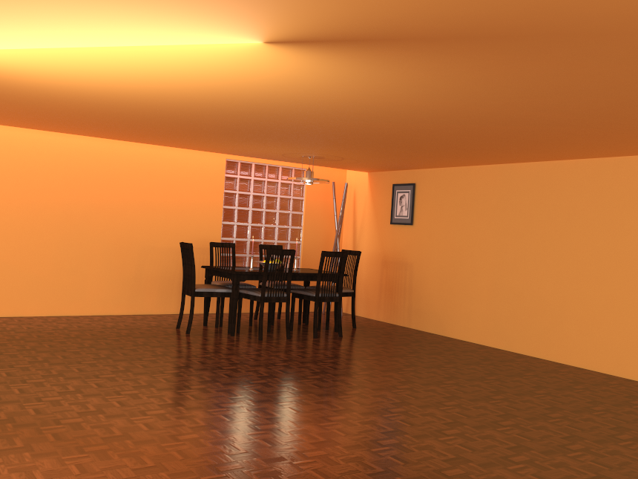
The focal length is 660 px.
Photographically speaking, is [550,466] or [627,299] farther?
[627,299]

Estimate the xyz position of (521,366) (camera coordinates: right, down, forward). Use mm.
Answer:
(1617, 1014, 5328)

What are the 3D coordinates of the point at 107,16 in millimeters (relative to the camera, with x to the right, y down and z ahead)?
(-777, -819, 2388)

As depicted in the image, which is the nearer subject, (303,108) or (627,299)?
(303,108)

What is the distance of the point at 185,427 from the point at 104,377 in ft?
3.59

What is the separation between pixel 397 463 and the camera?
9.41 feet

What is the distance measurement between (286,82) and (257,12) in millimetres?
1039

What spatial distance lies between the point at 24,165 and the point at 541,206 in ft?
15.5

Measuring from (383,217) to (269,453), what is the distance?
495cm

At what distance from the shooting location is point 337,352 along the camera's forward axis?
5.40 m

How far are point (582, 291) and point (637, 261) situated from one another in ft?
1.73

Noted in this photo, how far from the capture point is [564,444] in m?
3.31

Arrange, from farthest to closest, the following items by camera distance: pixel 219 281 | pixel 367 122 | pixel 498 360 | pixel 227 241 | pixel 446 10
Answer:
1. pixel 227 241
2. pixel 219 281
3. pixel 498 360
4. pixel 367 122
5. pixel 446 10

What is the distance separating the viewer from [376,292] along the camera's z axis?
7.62 metres

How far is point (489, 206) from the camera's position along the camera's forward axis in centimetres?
631

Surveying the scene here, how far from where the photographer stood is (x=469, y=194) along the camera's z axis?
652 cm

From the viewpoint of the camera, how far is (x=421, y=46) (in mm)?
2544

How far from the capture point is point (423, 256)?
702 centimetres

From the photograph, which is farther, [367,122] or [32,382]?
[367,122]

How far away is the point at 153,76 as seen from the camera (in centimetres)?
333

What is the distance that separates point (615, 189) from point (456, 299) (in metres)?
1.93

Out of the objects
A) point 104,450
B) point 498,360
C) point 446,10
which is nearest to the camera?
point 446,10

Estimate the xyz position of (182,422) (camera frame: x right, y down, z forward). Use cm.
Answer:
(-67, 90, 323)
